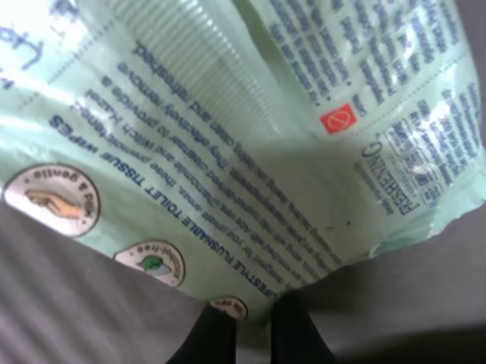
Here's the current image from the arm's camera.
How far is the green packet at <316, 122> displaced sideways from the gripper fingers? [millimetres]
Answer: 17 mm to the right
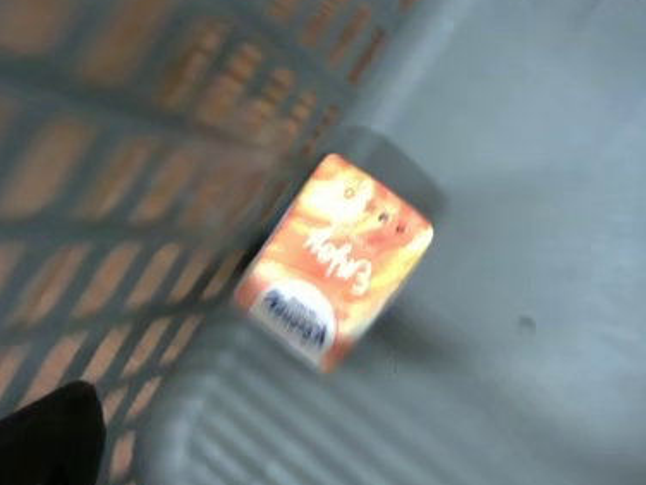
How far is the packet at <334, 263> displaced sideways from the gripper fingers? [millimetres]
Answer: 16 mm to the left
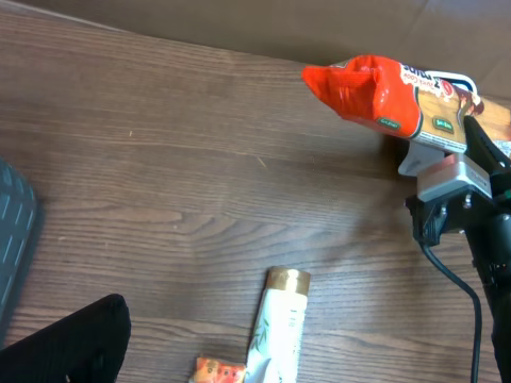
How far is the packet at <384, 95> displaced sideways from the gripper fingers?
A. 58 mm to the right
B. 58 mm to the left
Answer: A.
